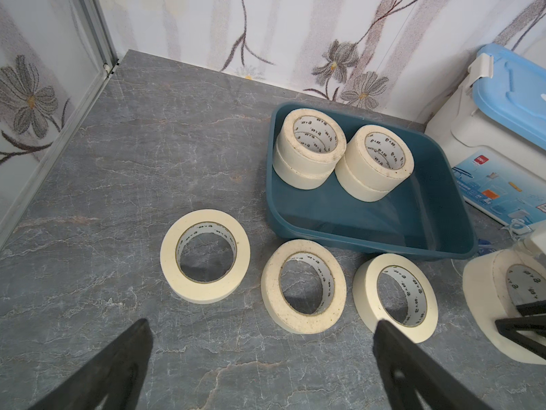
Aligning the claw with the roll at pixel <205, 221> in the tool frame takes 7.7 cm left and 8.0 cm down.
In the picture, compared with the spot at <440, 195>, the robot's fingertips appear lower.
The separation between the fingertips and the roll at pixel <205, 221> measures 24.1 cm.
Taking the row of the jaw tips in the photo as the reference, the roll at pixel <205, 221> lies above it.
